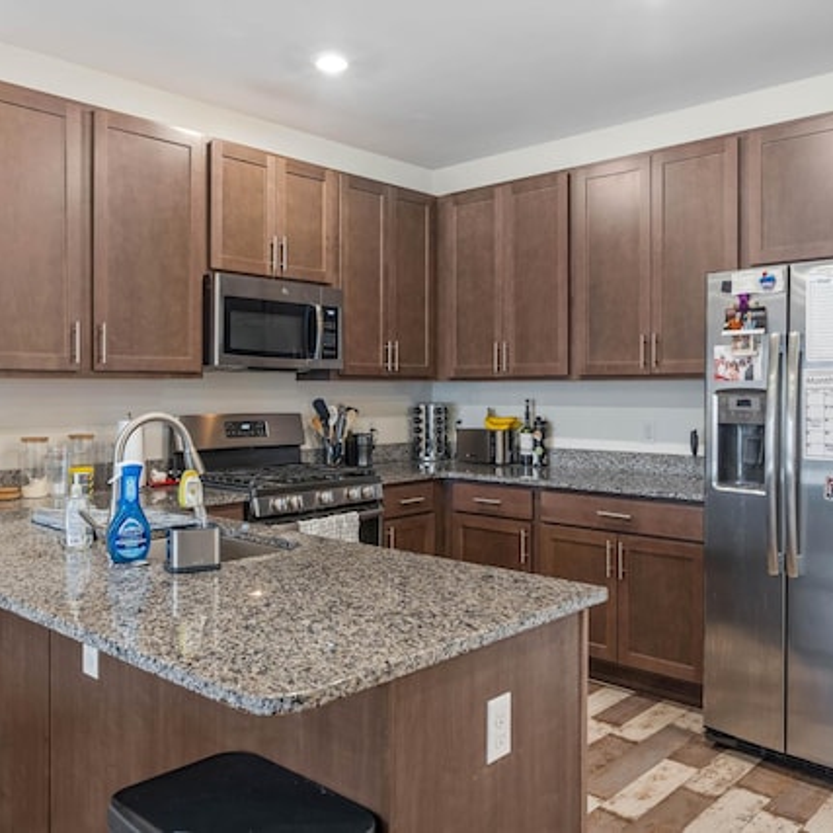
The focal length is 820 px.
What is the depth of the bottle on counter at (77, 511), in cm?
209.0
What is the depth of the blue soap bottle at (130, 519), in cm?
188.9
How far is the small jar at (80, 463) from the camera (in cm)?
330.9
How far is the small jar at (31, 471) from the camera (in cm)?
319.5
